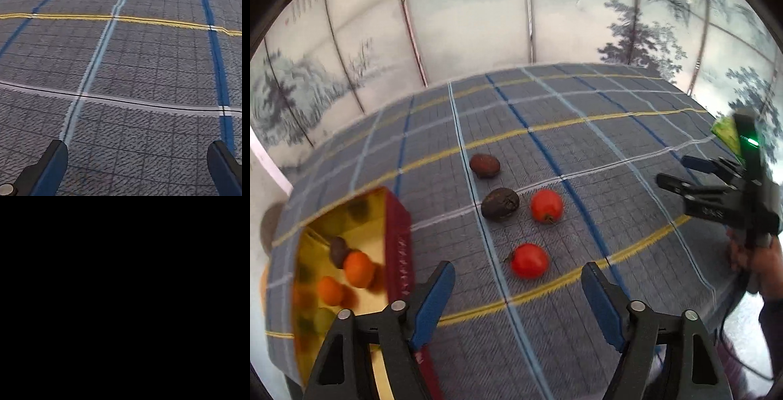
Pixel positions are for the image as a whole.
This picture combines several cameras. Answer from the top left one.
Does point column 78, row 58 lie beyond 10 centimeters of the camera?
yes
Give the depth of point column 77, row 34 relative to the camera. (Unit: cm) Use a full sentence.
The distance between the lens and point column 77, row 34 is 21.8 centimeters.
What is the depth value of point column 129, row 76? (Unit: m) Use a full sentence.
From the lens, point column 129, row 76 is about 0.177 meters away.
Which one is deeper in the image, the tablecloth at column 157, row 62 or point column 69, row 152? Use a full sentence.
In terms of distance to the camera, between point column 69, row 152 and the tablecloth at column 157, row 62 the larger belongs to the tablecloth at column 157, row 62.
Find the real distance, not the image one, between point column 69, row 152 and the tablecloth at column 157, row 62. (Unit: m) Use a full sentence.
A string stretched from point column 69, row 152 to the tablecloth at column 157, row 62 would measure 0.102 meters.
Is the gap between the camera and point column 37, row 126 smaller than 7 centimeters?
no
